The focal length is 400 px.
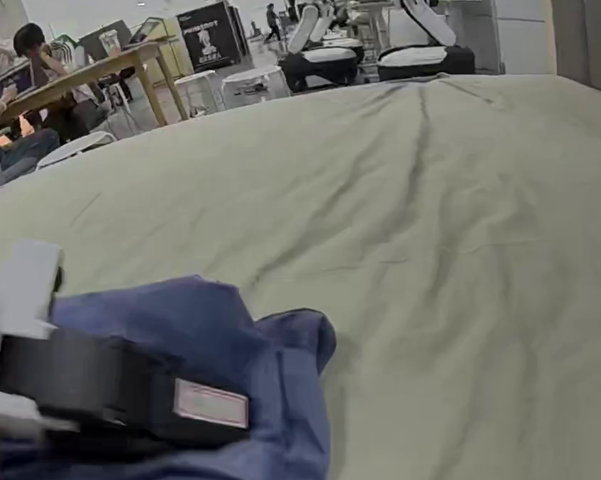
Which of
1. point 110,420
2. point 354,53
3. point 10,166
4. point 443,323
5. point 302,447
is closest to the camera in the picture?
point 110,420

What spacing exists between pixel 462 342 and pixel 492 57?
10.844 feet

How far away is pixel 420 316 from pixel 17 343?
0.778 ft

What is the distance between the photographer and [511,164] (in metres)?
0.467

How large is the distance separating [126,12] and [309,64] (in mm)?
4793

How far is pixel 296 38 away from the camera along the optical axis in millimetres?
3503

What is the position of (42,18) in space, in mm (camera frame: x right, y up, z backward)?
(-3709, 3774, -4973)

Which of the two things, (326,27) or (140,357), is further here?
(326,27)

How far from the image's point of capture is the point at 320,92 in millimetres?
999

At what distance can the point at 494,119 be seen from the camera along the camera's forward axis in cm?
63.4

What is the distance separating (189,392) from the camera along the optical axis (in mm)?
170

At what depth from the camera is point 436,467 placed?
0.172 metres

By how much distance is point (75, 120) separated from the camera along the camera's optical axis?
2335 millimetres

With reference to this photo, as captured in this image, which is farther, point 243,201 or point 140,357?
point 243,201

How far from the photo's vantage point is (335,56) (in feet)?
11.455

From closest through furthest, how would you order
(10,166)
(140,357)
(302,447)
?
(140,357), (302,447), (10,166)

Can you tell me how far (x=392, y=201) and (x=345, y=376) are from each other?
230 millimetres

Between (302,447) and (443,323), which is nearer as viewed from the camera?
(302,447)

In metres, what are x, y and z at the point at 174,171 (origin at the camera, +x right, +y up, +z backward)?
(-0.199, 0.116, -0.636)

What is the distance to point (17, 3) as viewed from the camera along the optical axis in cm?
467.0

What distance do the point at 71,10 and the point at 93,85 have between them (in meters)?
4.416

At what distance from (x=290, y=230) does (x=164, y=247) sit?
13.3 cm

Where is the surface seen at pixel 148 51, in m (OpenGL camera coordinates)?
(-0.698, 0.980, -1.821)
